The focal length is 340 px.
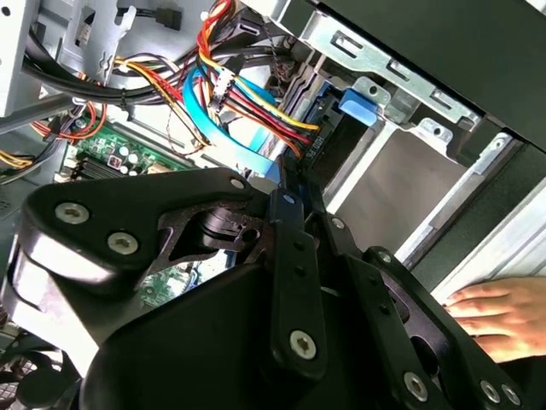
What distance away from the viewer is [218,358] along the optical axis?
0.064 metres

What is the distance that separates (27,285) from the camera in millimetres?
71

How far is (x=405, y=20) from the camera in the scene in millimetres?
119

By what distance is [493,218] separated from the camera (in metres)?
0.153

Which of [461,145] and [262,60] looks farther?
[262,60]

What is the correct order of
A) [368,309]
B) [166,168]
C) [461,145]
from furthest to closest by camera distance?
[166,168], [461,145], [368,309]

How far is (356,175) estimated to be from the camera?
16.5 centimetres

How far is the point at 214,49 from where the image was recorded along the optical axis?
0.216 m

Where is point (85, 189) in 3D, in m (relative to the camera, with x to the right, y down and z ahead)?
(-0.043, -0.003, 0.078)

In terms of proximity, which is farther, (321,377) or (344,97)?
(344,97)

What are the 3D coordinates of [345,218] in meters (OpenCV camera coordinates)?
(0.067, 0.013, 0.304)

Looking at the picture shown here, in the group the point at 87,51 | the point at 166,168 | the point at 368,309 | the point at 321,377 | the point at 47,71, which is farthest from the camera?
the point at 166,168

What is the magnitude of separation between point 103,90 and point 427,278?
0.776ft

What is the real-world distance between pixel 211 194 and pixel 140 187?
20 mm

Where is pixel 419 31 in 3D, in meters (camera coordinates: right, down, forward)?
(0.053, -0.062, 0.120)

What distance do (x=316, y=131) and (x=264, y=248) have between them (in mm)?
75

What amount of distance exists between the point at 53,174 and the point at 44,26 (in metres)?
0.130

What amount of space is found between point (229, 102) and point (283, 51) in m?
0.099

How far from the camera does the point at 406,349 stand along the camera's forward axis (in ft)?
0.250

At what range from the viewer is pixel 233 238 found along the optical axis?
11.4 centimetres

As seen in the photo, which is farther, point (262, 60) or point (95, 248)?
point (262, 60)

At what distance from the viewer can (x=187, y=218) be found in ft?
0.313

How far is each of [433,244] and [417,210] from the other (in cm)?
4.5
